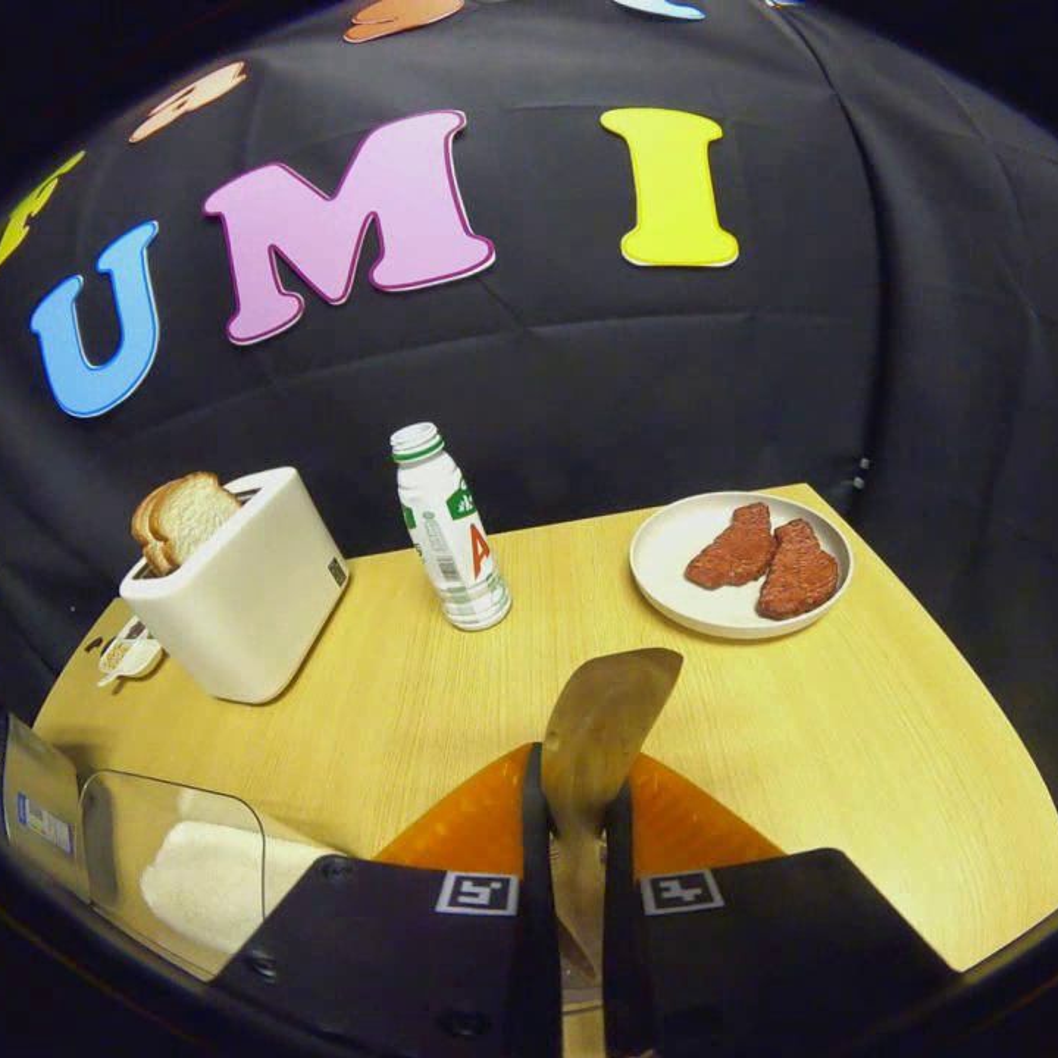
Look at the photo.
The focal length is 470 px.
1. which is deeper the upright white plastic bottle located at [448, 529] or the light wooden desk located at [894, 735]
The upright white plastic bottle.
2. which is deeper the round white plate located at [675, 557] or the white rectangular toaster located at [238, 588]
The round white plate.
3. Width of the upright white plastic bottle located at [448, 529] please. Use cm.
~5.9 cm.
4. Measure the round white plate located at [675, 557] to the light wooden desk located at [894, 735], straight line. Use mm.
~269 mm.
